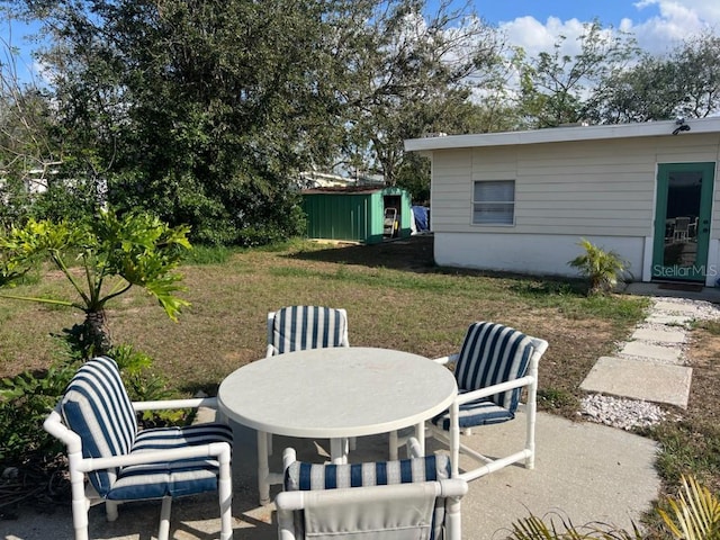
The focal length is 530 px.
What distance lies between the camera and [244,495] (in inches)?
121

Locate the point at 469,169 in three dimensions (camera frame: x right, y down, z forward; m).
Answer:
(2.41, -2.21, 11.65)

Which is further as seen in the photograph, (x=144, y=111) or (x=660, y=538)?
(x=144, y=111)

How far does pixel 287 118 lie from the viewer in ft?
46.7

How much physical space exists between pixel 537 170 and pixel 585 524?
30.1 feet

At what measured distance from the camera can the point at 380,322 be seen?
7.18 m

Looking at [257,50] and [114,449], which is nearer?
[114,449]

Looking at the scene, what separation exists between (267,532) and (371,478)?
4.27 feet

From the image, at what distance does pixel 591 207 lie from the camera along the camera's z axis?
34.2ft

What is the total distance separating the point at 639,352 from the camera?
578 centimetres

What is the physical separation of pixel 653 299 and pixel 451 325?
3.91 metres

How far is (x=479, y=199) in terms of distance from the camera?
11.8 m

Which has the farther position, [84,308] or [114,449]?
[84,308]

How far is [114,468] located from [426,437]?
6.53 ft

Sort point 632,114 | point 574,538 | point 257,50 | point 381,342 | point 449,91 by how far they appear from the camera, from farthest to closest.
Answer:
point 632,114, point 449,91, point 257,50, point 381,342, point 574,538

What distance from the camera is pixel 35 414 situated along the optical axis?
3.47 m

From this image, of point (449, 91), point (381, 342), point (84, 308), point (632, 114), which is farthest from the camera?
point (632, 114)

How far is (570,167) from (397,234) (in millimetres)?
9830

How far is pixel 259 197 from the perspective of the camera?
608 inches

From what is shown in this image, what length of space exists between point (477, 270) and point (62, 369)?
30.0 ft

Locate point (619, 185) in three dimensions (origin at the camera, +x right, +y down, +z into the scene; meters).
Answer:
(4.92, -1.61, 10.05)

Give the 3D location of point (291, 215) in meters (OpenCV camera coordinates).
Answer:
(-2.07, -1.66, 16.09)

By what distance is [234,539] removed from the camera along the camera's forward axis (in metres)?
2.67
